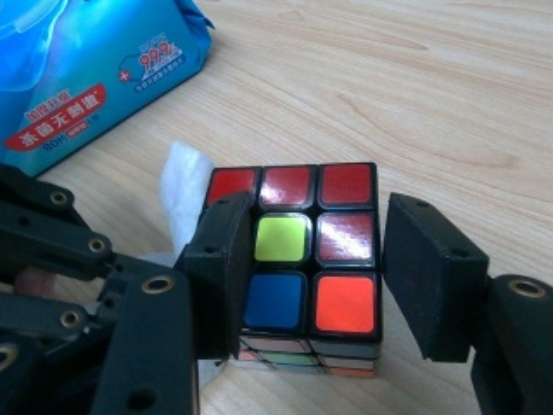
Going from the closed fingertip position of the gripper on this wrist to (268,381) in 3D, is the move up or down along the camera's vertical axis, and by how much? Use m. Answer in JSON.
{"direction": "down", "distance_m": 0.060}

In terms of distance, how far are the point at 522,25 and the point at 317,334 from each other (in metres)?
0.234

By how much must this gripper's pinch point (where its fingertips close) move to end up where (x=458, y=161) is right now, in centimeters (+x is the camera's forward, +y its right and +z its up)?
(6.4, 7.6, 2.8)

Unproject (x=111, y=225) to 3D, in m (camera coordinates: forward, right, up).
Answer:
(0.201, -0.088, -0.010)

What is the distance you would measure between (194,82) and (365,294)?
0.698 ft

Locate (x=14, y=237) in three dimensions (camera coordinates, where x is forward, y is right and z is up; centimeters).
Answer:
(12.0, -8.3, -1.0)

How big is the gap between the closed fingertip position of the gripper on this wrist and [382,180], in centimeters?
8.1

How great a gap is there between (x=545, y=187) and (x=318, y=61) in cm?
14.5

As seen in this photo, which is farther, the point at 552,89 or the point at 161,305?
the point at 552,89

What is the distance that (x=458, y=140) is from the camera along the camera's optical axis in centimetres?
18.3

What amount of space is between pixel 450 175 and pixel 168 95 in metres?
0.181

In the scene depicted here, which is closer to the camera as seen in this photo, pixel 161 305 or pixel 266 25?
pixel 161 305

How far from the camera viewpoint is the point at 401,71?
0.713ft

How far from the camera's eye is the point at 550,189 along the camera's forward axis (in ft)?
0.523

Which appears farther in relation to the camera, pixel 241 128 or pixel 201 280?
pixel 241 128

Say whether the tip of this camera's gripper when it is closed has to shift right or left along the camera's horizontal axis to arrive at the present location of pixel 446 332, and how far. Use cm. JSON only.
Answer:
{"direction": "right", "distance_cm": 2.4}

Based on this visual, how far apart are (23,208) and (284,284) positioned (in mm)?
98

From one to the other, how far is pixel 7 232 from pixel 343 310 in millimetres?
106

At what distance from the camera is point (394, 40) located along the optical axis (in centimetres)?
23.4

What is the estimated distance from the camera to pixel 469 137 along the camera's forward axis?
18.3 cm

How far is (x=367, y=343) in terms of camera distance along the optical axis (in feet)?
0.264

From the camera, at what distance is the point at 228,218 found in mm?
85

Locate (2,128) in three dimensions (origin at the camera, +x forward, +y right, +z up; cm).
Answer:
(19.8, -14.4, 4.1)

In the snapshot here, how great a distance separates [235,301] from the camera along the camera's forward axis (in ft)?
0.256

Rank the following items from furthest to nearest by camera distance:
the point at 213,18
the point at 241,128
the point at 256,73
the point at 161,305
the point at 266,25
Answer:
the point at 213,18 > the point at 266,25 > the point at 256,73 > the point at 241,128 > the point at 161,305

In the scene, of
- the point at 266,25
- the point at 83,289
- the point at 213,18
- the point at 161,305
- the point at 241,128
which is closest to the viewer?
the point at 161,305

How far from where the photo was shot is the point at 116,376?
0.160 ft
